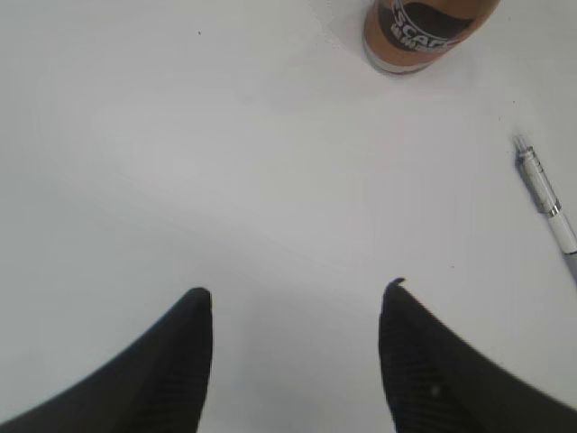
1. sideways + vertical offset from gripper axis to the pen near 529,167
17.1 cm to the right, 2.1 cm down
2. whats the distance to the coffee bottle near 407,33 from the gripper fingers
approximately 20.1 cm
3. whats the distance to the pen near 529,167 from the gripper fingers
approximately 27.3 cm
